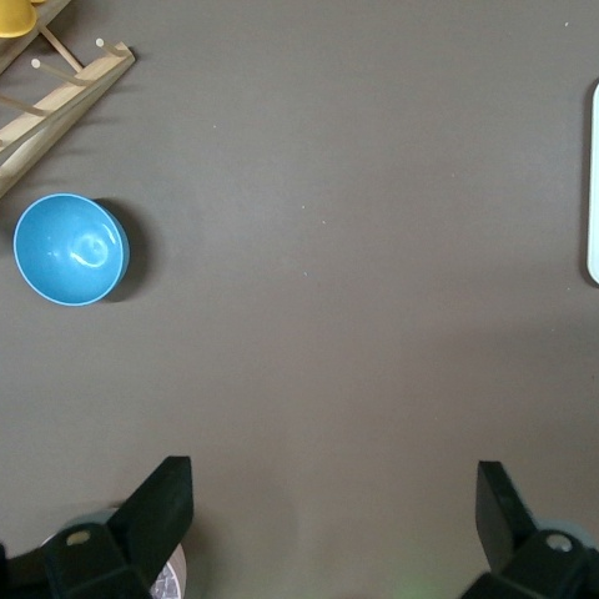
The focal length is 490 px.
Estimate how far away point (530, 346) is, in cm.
64.4
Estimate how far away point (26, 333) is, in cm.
65.0
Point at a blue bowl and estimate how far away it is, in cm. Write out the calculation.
Location: (71, 248)
Edges: (31, 287), (107, 211)
Apparent size = √((107 − 31)² + (287 − 211)²) = 107 px
Real size ≈ 13.5 cm
Depth = focal length × real size ÷ apparent size = 490 × 13.5 ÷ 107 = 61.8 cm
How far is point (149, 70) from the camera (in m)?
0.597
